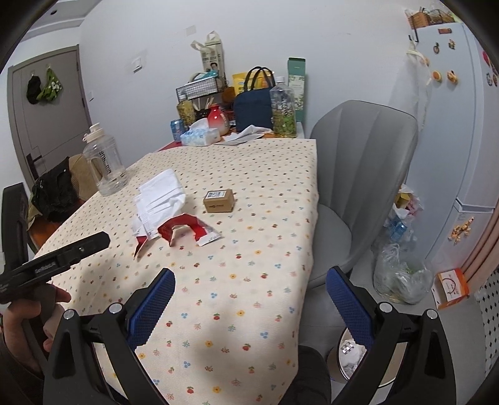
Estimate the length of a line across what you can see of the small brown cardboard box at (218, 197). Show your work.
Physical size ≈ 3.8 cm
Opposite edges: (218, 190), (219, 212)
Size in pixels = √((219 − 218)² + (212 − 190)²) = 22 px
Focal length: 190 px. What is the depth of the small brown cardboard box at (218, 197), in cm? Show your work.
Depth = focal length × physical size ÷ size in pixels = 190 × 3.8 ÷ 22 = 32.8 cm
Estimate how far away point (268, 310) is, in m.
0.184
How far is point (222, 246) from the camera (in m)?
0.267
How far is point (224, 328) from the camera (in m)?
0.171
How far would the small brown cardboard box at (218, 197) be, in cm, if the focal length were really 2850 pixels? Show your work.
Depth = focal length × physical size ÷ size in pixels = 2850 × 3.8 ÷ 22 = 492.3 cm
